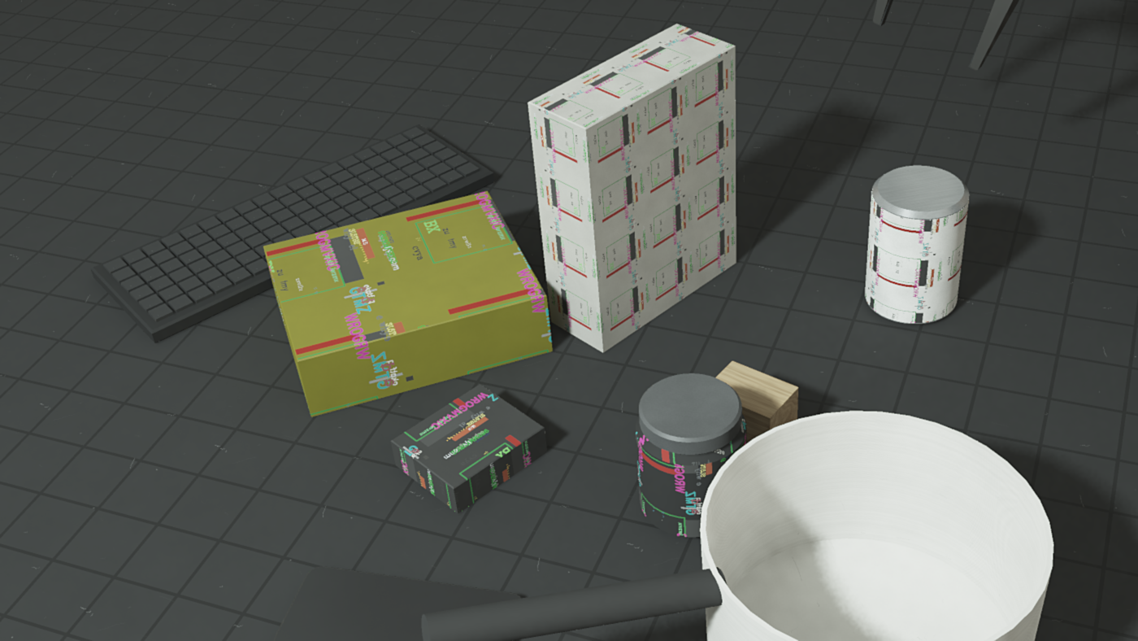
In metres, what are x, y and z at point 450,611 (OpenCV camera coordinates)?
(-0.064, 0.156, 0.757)

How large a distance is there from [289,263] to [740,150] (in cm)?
46.1

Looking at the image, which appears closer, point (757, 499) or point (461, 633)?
point (461, 633)

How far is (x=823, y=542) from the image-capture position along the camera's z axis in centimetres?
95.9

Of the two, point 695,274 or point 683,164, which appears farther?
point 695,274

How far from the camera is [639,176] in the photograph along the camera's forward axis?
108.1cm

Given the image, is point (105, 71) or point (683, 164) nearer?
point (683, 164)

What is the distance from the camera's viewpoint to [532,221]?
4.272 feet

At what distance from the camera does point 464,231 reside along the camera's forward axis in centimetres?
119.4

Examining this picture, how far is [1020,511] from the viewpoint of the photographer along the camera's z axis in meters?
0.845

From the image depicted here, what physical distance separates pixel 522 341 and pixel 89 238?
474mm

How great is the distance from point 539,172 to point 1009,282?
0.409 metres

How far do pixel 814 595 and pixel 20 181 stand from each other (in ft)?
3.070

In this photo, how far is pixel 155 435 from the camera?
1.105 metres

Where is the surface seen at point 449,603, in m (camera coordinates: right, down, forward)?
(-0.080, 0.188, 0.936)

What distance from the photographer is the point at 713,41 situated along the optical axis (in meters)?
1.106

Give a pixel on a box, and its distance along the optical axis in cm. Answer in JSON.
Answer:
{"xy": [636, 183], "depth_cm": 108.2}

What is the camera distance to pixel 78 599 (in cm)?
97.5
